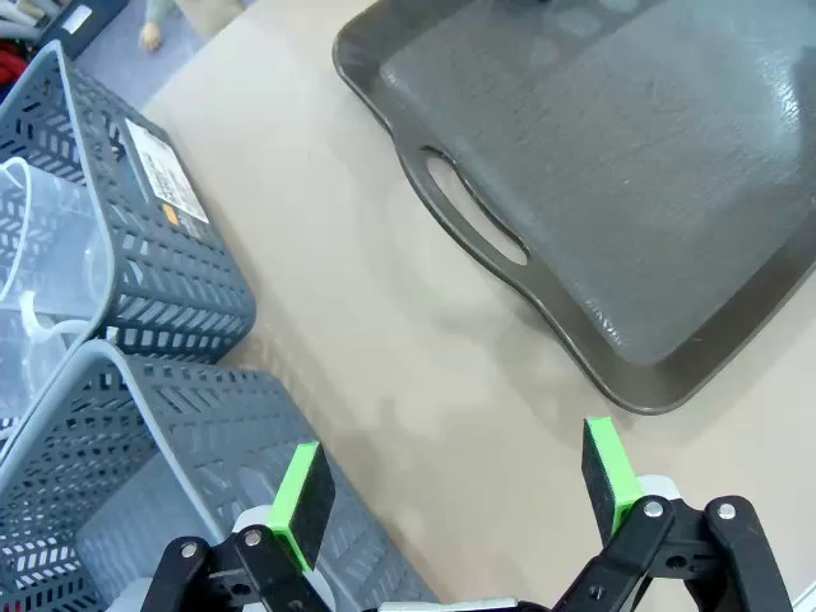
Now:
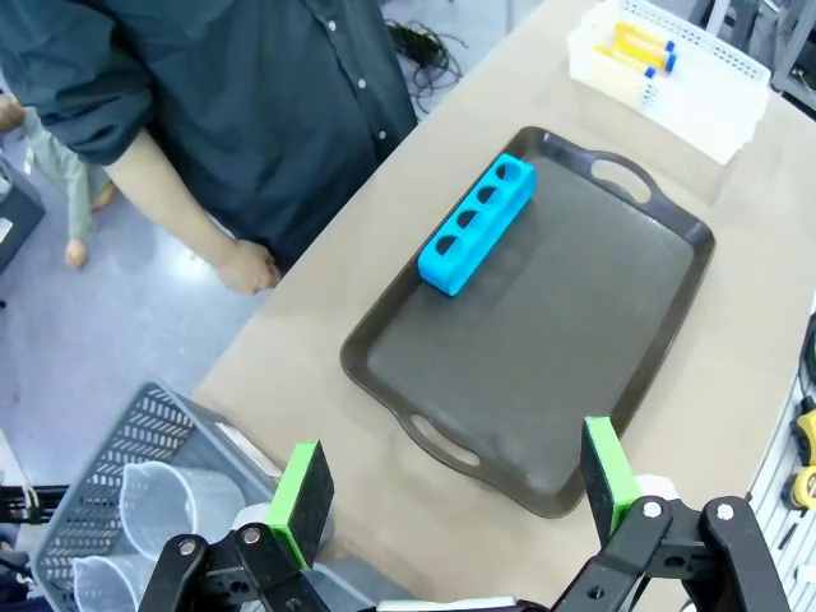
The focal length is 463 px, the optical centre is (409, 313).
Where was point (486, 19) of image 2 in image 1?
out of view
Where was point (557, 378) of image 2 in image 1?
[696, 163]
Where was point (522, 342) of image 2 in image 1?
[646, 89]
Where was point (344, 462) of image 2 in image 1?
[300, 214]
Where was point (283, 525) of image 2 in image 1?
on the gripper
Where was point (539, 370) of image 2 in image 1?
[668, 141]
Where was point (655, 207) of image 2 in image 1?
out of view
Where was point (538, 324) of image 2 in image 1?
[677, 74]
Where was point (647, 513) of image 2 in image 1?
on the gripper
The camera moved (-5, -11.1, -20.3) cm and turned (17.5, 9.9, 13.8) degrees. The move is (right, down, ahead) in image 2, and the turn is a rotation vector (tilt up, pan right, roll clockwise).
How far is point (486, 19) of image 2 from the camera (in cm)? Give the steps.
Same point in image 1: out of view, so can't triangulate
Estimated depth ~ 193.4 cm
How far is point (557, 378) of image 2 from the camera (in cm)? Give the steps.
Same point in image 1: (696, 163)
Lens distortion: too large to triangulate
Estimated depth ~ 46.5 cm
